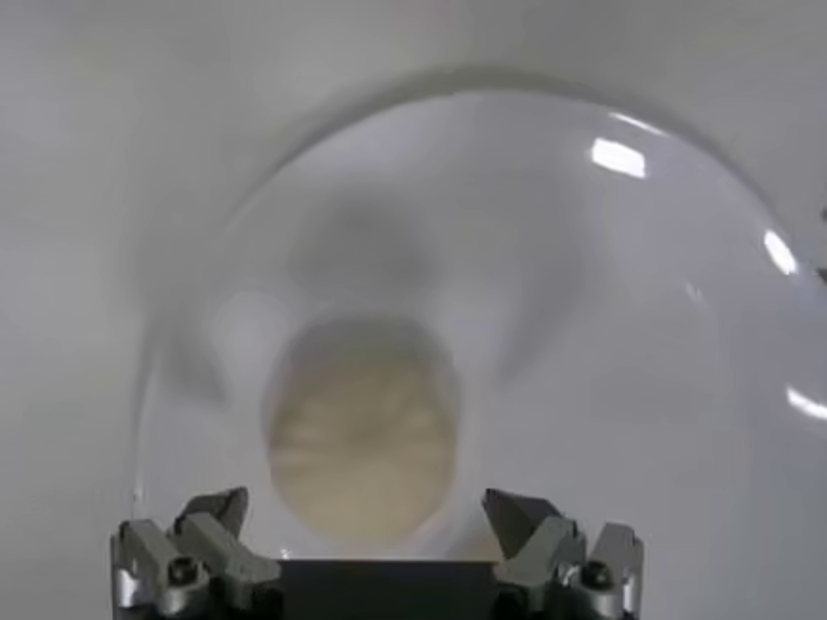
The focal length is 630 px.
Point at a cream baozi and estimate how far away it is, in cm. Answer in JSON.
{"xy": [364, 437], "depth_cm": 27.7}
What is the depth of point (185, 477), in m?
0.263
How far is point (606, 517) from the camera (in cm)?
29.0
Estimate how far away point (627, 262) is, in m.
0.287
